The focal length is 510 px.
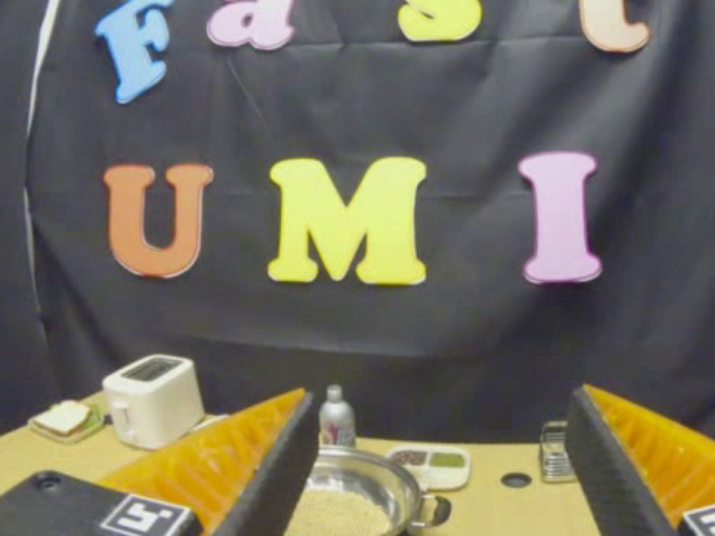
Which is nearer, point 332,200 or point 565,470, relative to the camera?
point 565,470

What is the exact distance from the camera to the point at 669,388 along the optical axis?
2.916 feet

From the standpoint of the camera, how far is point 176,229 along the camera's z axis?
3.876 feet

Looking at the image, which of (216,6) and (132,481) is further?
(216,6)

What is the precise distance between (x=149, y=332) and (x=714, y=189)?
54.70 inches

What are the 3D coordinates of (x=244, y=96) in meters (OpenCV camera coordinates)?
(-0.299, -0.477, 1.170)

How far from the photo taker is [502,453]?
2.852ft

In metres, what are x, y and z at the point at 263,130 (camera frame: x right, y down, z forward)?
(-0.237, -0.369, 1.155)

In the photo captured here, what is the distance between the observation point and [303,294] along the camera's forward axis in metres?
1.112

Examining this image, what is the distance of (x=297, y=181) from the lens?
3.693 feet

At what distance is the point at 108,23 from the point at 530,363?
1619 millimetres

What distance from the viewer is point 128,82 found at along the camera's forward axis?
4.053 ft

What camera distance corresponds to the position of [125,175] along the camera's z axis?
1.211m

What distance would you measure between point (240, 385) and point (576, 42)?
1.222m

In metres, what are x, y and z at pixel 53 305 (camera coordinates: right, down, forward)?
(-0.902, 0.154, 1.263)

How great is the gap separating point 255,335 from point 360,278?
29.5 cm

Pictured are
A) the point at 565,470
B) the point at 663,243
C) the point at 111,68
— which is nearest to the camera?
the point at 565,470

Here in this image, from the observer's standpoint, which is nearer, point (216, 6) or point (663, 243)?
point (663, 243)

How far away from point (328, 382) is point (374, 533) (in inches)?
21.26

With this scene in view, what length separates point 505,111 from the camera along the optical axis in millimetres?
1013

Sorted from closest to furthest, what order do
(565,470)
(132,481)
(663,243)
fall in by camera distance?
1. (132,481)
2. (565,470)
3. (663,243)

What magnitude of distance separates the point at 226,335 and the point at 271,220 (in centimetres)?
32.9

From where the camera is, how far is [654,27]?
2.979 ft
